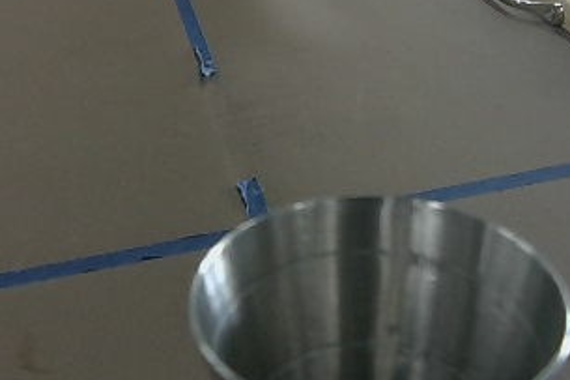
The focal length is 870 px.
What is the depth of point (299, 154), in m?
0.410
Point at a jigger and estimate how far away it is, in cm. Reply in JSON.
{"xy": [382, 337], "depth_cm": 21.4}
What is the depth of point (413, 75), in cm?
47.8
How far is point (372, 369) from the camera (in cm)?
21.5
